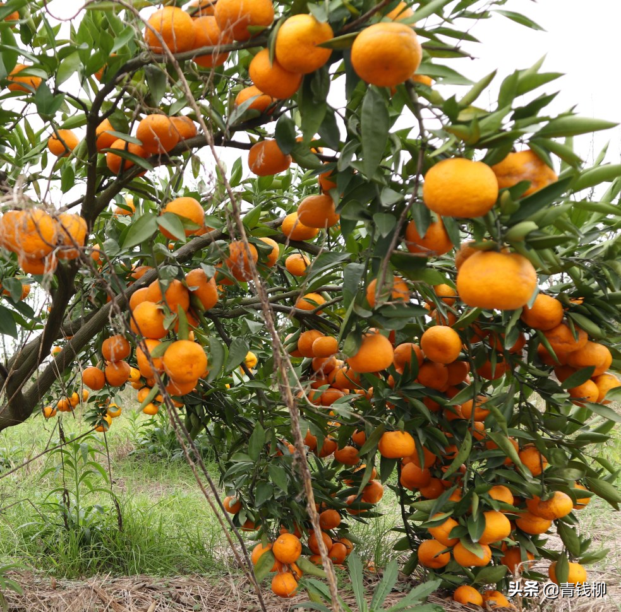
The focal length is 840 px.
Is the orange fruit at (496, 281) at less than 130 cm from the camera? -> Yes
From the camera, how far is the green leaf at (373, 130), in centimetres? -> 77.8
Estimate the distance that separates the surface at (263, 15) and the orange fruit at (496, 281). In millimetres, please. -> 347
